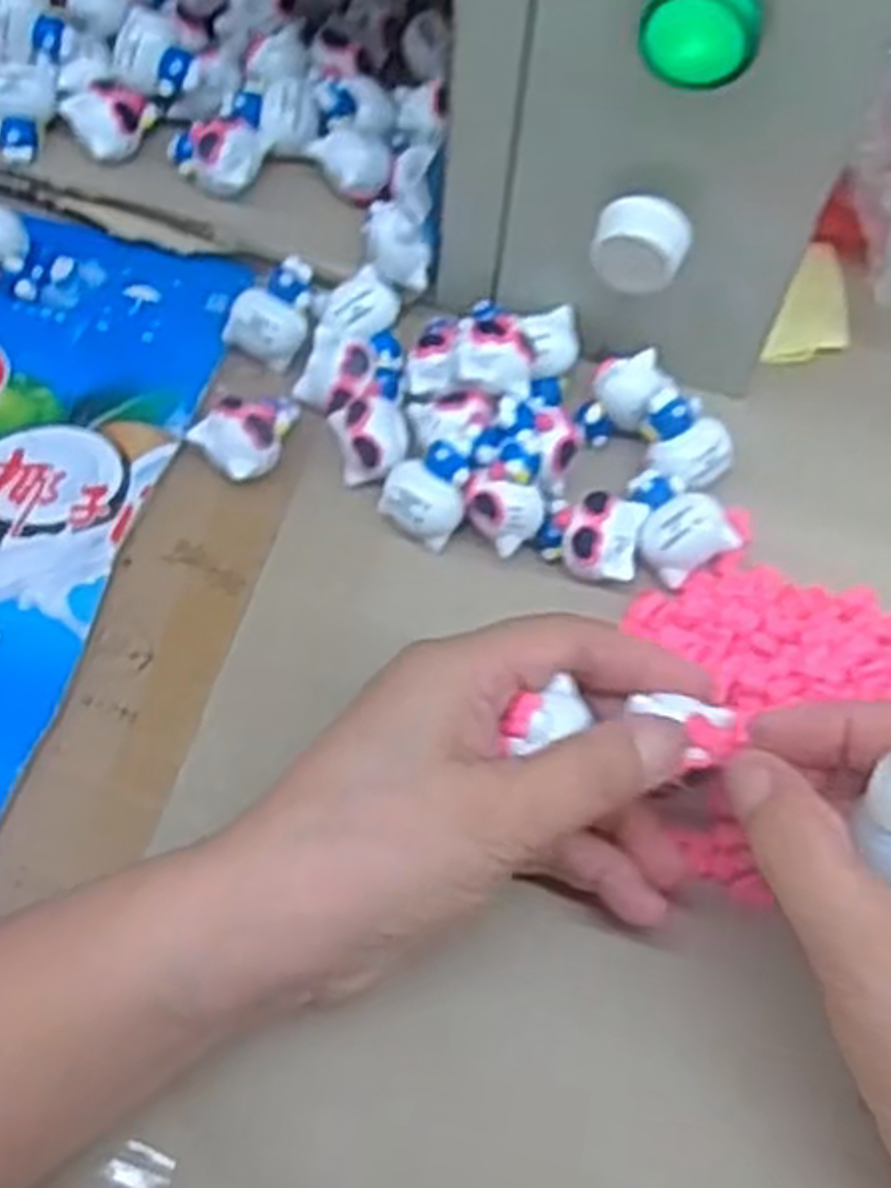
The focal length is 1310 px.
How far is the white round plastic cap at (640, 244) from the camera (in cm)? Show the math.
Edge pixels: (590, 244), (692, 244)
Actual size ≈ 2.9 cm
Apparent size = 692 - 590 = 102 px
Distance from the camera = focal length · actual size / apparent size = 1310 · 2.9 / 102 = 37.2 cm
